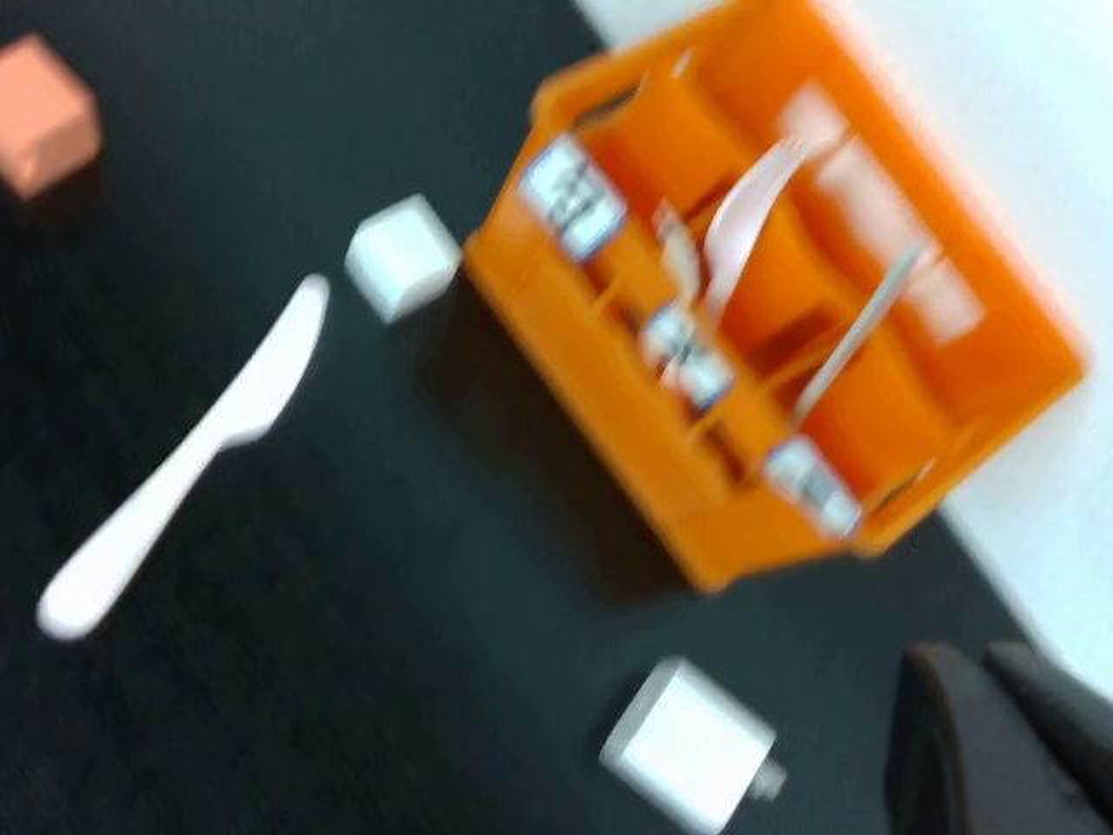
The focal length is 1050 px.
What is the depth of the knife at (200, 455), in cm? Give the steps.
Physical size: about 17.1 cm
Opposite edges: (48, 636), (328, 305)
Apparent size = sqrt((328 - 48)^2 + (636 - 305)^2) = 434 px
Depth = focal length * physical size / apparent size = 1050 * 17.1 / 434 = 41.4 cm
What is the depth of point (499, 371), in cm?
47.6
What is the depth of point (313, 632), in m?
0.42
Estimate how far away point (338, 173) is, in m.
0.47
